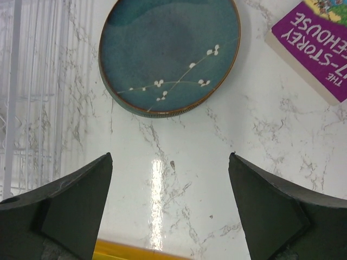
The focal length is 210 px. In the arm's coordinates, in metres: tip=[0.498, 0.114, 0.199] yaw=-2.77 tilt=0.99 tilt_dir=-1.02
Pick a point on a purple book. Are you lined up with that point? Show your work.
Purple book: pixel (320, 44)
Where the gripper would land, going straight down: (202, 156)
Offset right in the picture ≈ 0.155 m
Offset up in the picture ≈ 0.140 m
Picture right, in the arm's axes = (cos(yaw), sin(yaw)) = (cos(-2.77), sin(-2.77)) = (-0.932, -0.363)
Picture up, in the arm's axes = (-sin(yaw), cos(yaw)) = (0.363, -0.932)
Move = offset right * picture right + offset up * picture up = 0.155 * (-0.932, -0.363) + 0.140 * (0.363, -0.932) = (-0.094, -0.187) m
Goal = tip + move = (0.498, 0.114) + (-0.094, -0.187) = (0.404, -0.073) m
Distance to move = sqrt((-0.094)^2 + (-0.187)^2) = 0.209 m
Lined up (within 0.02 m)? 0.209 >= 0.02, so no
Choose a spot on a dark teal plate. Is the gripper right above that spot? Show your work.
Dark teal plate: pixel (171, 54)
Where the gripper would land, going straight down: (202, 156)
Offset right in the picture ≈ -0.043 m
Offset up in the picture ≈ 0.159 m
Picture right, in the arm's axes = (cos(yaw), sin(yaw)) = (cos(-2.77), sin(-2.77)) = (-0.932, -0.363)
Picture up, in the arm's axes = (-sin(yaw), cos(yaw)) = (0.363, -0.932)
Move = offset right * picture right + offset up * picture up = -0.043 * (-0.932, -0.363) + 0.159 * (0.363, -0.932) = (0.098, -0.133) m
Goal = tip + move = (0.498, 0.114) + (0.098, -0.133) = (0.596, -0.019) m
Distance to move = sqrt(0.098^2 + (-0.133)^2) = 0.165 m
Lined up (within 0.02 m)? 0.165 >= 0.02, so no
